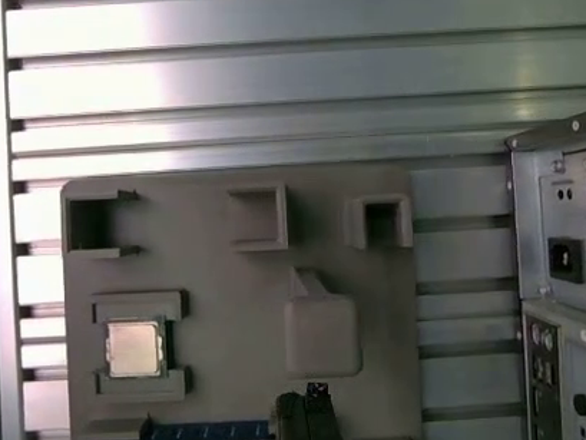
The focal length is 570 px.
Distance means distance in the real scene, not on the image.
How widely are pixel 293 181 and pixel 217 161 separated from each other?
0.050 metres

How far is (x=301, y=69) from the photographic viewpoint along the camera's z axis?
36.1 cm

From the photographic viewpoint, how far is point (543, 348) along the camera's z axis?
0.333 m

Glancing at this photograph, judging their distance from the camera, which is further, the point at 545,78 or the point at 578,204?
the point at 545,78

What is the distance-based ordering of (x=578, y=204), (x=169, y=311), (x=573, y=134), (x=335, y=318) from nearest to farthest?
1. (x=335, y=318)
2. (x=573, y=134)
3. (x=578, y=204)
4. (x=169, y=311)

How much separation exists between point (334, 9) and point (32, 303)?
0.271 meters

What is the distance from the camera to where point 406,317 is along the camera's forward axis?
1.181ft

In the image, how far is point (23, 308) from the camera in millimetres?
360

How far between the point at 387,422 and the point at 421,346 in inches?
2.03

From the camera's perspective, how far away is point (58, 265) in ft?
1.175

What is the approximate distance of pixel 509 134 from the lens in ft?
1.200

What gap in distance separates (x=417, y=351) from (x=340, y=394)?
0.055 m

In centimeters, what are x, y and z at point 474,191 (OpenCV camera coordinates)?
(11.6, -1.9, 36.5)

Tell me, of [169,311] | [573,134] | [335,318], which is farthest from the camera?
[169,311]

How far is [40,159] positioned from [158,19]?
119 millimetres

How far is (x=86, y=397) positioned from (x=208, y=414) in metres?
0.077

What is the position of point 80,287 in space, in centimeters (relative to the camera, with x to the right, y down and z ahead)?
(-13.3, 4.2, 35.3)

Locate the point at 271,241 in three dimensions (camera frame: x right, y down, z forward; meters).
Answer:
(-0.012, 0.012, 0.318)

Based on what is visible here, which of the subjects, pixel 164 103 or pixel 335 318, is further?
pixel 164 103

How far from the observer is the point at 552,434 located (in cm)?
32.7

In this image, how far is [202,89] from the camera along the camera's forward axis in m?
0.359

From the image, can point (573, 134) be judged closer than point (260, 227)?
Yes

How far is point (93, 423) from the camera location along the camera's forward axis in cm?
34.7
